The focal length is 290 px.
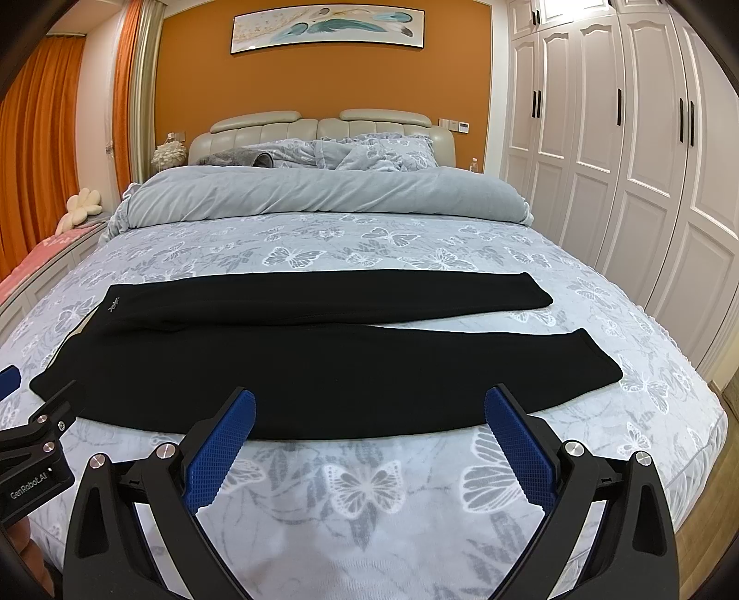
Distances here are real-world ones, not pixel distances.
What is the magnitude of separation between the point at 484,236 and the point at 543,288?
33.5 centimetres

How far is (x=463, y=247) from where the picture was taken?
0.712 m

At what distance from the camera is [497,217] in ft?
3.181

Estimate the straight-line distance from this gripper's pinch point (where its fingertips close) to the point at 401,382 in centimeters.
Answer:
19.7

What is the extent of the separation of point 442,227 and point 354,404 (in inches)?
28.11

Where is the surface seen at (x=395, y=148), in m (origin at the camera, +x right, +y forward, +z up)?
(0.130, 1.382, 0.884)

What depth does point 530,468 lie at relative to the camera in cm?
7.1

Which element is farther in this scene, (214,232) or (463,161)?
(463,161)

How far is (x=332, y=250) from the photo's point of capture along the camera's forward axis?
25.44 inches

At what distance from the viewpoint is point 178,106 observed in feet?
4.823

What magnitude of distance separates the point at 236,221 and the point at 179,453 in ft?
3.267

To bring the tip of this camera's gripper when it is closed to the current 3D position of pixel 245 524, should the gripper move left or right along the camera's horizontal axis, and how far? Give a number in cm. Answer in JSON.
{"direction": "left", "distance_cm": 10.5}

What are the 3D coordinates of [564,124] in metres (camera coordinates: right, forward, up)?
(1.243, 1.232, 1.196)

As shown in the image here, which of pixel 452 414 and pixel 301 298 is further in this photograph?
pixel 301 298

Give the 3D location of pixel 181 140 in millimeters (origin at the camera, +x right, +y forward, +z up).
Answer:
(-1533, 1631, 1381)

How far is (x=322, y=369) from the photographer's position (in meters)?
0.328

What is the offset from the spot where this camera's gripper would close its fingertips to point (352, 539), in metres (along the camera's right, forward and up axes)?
(-0.016, 0.044, -0.145)

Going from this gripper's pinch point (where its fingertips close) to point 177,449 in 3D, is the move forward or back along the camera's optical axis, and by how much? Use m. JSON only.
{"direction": "back", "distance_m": 0.064}

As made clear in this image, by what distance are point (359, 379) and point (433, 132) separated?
1973mm

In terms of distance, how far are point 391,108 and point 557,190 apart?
1324mm

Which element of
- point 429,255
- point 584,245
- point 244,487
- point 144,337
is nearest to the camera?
point 244,487

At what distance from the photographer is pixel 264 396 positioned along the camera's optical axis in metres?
0.286

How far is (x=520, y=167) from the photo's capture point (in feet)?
6.053

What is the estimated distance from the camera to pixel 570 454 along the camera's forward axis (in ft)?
0.207

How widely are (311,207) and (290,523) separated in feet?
3.095

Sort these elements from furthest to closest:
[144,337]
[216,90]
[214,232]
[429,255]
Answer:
[216,90], [214,232], [429,255], [144,337]

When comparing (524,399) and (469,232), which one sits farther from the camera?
(469,232)
